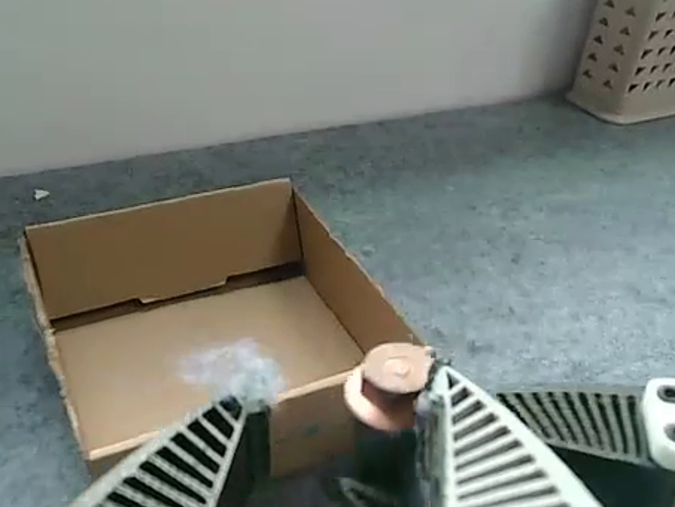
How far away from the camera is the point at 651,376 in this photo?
0.373 m

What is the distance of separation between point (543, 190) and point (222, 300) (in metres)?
0.278

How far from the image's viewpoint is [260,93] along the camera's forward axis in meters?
0.530

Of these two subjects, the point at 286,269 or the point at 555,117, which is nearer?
the point at 286,269

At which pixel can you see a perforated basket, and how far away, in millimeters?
(671, 18), 591 millimeters

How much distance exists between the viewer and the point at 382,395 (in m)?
0.133

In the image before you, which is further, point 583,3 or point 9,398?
point 583,3

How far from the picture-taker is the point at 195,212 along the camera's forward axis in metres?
0.370

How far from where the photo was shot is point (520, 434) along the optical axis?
10.1 cm

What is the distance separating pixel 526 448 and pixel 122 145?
45.7cm

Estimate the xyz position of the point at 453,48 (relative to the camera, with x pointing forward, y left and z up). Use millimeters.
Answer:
(595, -100, 176)

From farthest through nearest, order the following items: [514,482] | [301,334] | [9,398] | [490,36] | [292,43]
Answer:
[490,36] → [292,43] → [301,334] → [9,398] → [514,482]

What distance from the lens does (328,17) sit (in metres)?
0.523

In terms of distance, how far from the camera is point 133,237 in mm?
357

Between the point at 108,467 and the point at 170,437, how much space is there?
148 mm

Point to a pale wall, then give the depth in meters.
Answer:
(203, 33), 0.483 meters

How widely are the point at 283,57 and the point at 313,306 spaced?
0.228 meters

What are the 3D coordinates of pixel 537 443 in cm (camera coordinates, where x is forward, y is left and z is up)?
(9.9, -2.9, -2.8)

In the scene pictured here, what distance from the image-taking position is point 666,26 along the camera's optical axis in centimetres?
59.4
